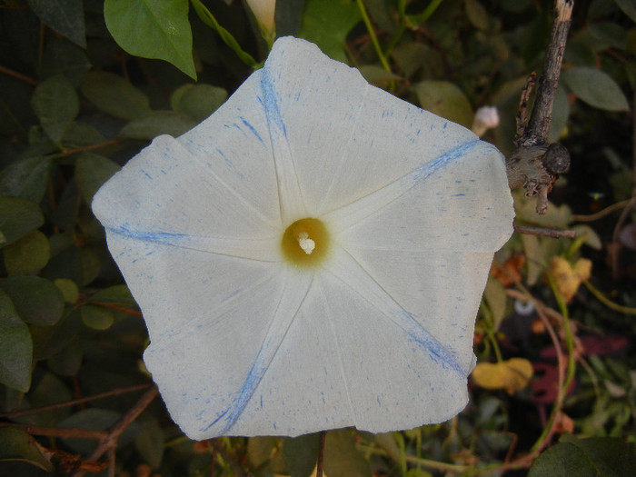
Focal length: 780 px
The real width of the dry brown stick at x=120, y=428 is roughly 0.1 inches.
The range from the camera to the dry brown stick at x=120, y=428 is 6.8 inches.
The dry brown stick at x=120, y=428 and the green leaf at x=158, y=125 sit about 2.7 inches from each other.
